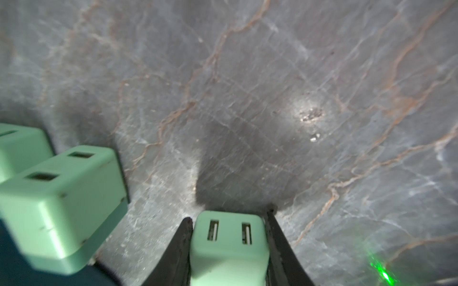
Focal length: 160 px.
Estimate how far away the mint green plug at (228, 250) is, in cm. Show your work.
True span ≈ 3.8 cm
Edge pixels: (189, 247), (269, 254)
Span in pixels = sqrt((269 - 189)^2 + (254 - 247)^2) = 80 px
Distance = focal length * true span / span in pixels = 160 * 3.8 / 80 = 7.6 cm
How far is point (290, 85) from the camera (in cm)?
7.2
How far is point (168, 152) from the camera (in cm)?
9.3
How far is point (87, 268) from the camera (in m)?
0.138
